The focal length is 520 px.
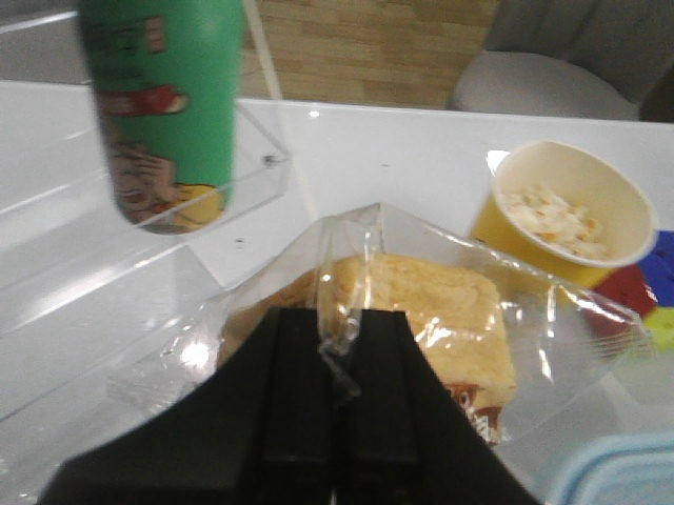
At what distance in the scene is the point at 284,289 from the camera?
0.469 ft

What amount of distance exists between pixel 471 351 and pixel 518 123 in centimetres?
64.3

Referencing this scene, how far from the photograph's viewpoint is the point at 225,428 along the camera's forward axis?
0.07m

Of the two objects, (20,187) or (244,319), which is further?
(20,187)

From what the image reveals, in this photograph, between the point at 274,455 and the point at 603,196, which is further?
the point at 603,196

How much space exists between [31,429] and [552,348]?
38.0 cm

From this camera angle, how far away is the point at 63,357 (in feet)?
1.39

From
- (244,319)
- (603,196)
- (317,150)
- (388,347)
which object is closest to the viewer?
(388,347)

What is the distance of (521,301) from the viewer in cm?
18.3

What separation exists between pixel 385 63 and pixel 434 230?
6.791 ft

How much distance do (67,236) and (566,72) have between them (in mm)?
1322

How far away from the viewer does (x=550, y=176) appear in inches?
16.22

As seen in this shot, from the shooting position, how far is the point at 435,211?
1.945 feet

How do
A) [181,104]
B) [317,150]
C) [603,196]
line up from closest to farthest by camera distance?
[181,104] → [603,196] → [317,150]

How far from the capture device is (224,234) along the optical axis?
525 millimetres

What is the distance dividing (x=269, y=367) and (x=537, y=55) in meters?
1.54

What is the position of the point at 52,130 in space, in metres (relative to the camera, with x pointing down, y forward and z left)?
(-0.109, 0.578, 0.317)

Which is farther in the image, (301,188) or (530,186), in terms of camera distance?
(301,188)

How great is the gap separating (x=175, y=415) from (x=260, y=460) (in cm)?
1.5

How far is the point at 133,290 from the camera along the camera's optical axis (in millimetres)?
470

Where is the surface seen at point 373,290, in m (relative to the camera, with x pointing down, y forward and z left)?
(0.016, 0.135, -0.009)

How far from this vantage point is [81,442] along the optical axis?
38.5 cm

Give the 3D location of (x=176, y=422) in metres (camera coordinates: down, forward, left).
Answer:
(0.028, 0.074, 0.023)
